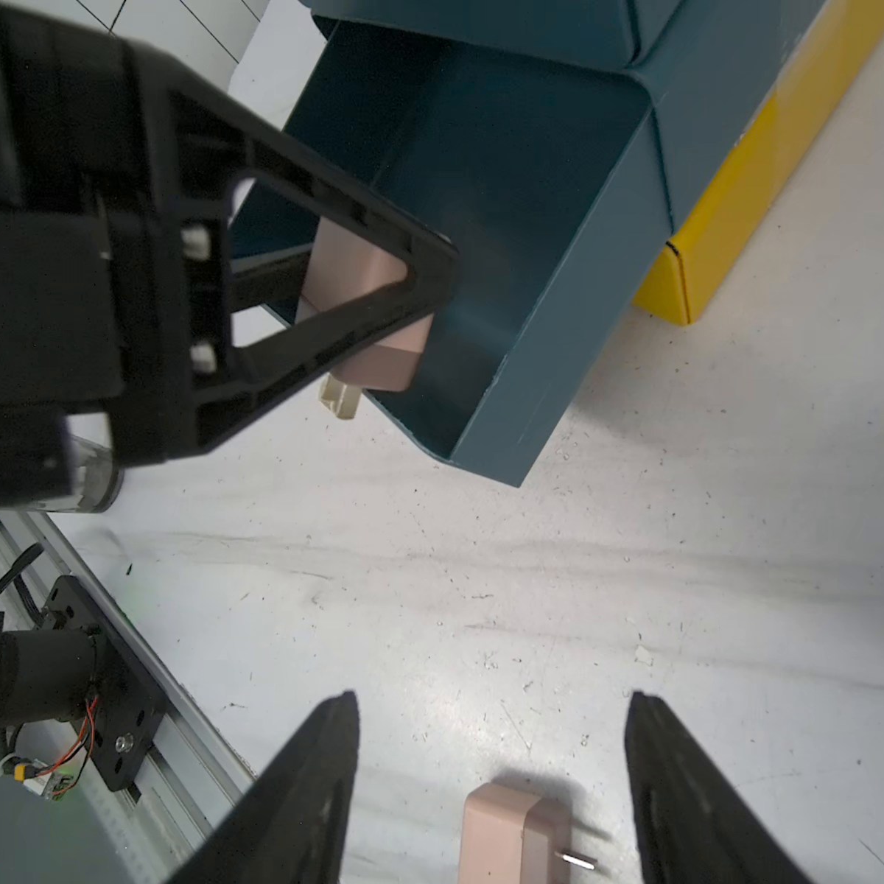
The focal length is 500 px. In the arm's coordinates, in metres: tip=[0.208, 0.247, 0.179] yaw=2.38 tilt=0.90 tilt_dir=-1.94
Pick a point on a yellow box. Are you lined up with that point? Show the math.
Yellow box: pixel (694, 262)
Going straight down, the gripper lands at: (644, 671)
Gap right in the picture ≈ 0.047 m
Gap up in the picture ≈ 0.167 m
Picture right, in the arm's axes = (cos(yaw), sin(yaw)) = (cos(2.38), sin(2.38)) = (-0.724, 0.690)
Picture up, in the arm's axes = (-sin(yaw), cos(yaw)) = (-0.690, -0.724)
Move = gap right × picture right + gap up × picture up = 0.047 × (-0.724, 0.690) + 0.167 × (-0.690, -0.724) = (-0.149, -0.088) m
New position = tip + move = (0.208, 0.247) + (-0.149, -0.088) = (0.059, 0.159) m
Length of the move = √((-0.149)² + (-0.088)²) = 0.173 m
Lined up (within 0.02 m)? 0.173 ≥ 0.02, so no
